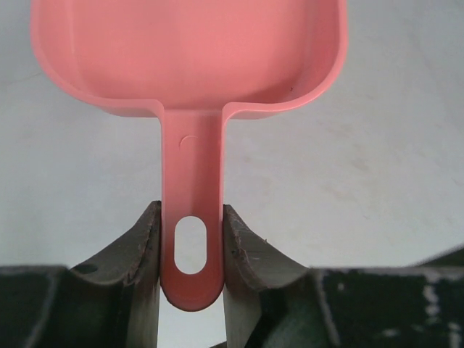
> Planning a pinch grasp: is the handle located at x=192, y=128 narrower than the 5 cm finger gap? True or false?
True.
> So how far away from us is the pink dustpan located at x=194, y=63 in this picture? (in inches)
6.2 in.
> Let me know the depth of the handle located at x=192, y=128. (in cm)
12.9 cm.
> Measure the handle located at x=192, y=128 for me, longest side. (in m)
0.080 m.
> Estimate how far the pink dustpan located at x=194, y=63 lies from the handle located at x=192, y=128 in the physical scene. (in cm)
4.8 cm.
